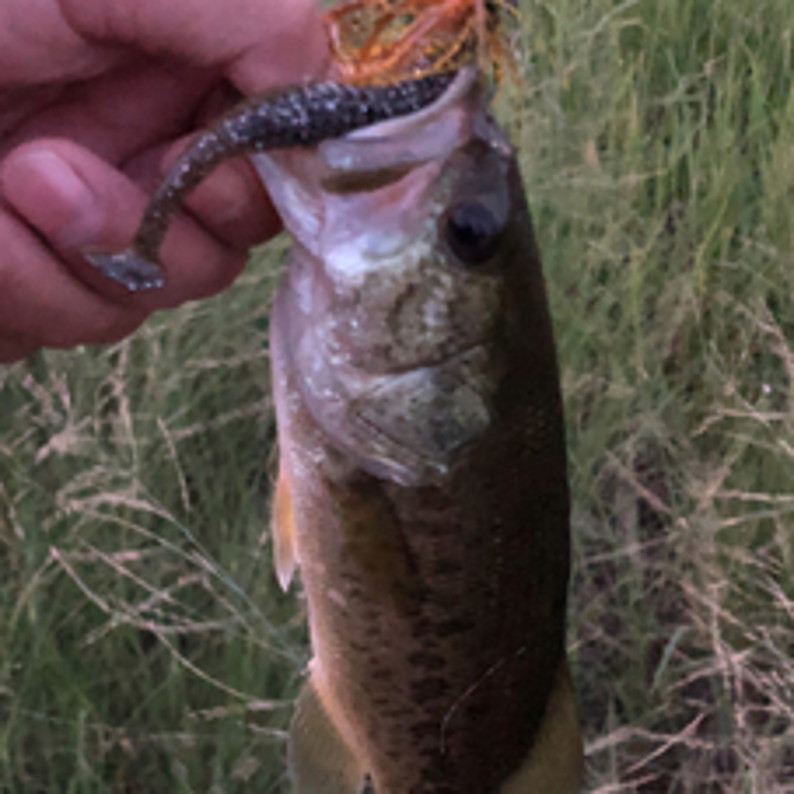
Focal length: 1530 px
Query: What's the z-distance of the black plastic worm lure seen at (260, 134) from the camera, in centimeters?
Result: 25.5
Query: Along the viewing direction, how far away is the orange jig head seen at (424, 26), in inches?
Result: 10.9
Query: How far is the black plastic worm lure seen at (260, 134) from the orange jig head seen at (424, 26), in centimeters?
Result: 4.4
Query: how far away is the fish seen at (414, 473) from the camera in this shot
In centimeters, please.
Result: 27.9
